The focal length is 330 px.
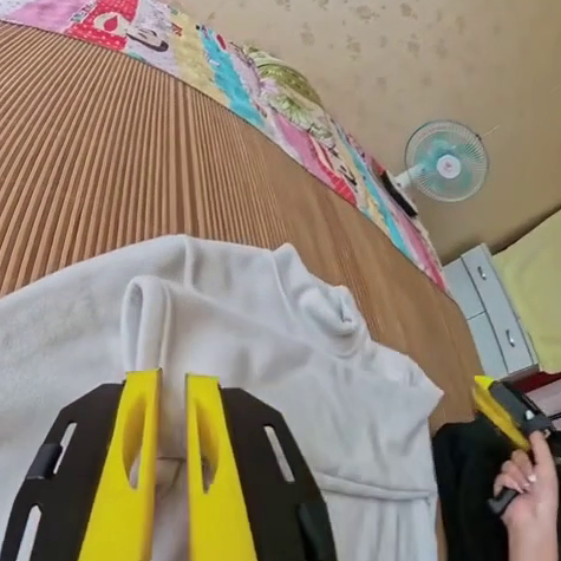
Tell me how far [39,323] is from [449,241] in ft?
8.496

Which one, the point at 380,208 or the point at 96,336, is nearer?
the point at 96,336

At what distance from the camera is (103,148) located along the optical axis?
31.1 centimetres

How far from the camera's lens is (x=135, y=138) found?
36.2cm

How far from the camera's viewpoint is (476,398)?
3.274 ft

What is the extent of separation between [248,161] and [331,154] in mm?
634

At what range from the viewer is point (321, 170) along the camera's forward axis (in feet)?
2.978

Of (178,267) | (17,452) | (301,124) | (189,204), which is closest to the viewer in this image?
(17,452)

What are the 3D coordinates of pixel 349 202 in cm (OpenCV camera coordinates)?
(18.6, -21.0, 91.7)

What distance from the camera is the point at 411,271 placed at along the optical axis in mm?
1051

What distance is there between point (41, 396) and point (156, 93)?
0.504 m

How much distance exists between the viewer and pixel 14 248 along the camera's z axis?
0.183 m

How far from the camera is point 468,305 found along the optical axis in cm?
235.4

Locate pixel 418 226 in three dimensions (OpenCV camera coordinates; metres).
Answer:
(0.673, -0.286, 1.630)

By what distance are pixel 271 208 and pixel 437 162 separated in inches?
51.67

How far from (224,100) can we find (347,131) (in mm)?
1081

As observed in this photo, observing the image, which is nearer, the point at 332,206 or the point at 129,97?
the point at 129,97

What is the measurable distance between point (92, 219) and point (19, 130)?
13.5 cm

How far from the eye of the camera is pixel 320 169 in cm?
90.6

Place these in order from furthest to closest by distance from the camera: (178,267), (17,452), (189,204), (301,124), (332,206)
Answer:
1. (301,124)
2. (332,206)
3. (189,204)
4. (178,267)
5. (17,452)

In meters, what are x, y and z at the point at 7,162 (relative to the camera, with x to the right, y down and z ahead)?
(-0.214, -0.120, 0.219)

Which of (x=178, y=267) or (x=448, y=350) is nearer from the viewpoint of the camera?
(x=178, y=267)

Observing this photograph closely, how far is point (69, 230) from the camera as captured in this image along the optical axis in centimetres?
22.4
